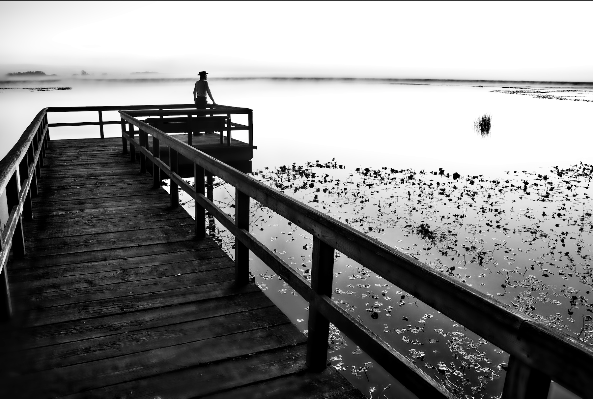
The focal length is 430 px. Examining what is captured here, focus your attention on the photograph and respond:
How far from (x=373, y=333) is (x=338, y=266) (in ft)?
15.7

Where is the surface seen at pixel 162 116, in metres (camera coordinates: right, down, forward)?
(-4.08, -2.52, 13.09)

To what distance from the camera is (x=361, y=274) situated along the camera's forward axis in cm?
661

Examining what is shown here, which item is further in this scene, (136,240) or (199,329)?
(136,240)

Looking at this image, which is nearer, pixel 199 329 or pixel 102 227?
pixel 199 329

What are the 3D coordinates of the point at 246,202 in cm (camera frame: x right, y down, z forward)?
(-42, 3, 360)

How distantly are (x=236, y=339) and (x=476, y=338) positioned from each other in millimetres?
3273

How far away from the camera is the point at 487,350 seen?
15.8 ft

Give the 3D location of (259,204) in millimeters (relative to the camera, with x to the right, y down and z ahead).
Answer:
(-885, 113, 10172)

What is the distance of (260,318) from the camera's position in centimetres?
334

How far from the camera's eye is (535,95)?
6372 centimetres

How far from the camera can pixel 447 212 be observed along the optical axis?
9.48 meters

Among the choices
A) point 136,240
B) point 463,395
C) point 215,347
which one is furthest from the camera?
point 136,240

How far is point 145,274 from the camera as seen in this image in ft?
13.5

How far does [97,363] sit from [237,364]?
2.92 ft

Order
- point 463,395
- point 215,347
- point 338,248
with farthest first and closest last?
point 463,395 → point 215,347 → point 338,248

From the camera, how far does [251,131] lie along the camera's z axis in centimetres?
1198

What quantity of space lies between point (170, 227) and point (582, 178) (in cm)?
1241

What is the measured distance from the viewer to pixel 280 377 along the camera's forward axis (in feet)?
8.64

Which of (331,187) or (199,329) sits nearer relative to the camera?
(199,329)

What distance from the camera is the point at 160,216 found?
5918 mm

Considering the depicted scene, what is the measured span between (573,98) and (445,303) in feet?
216

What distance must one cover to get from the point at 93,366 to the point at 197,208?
7.93ft
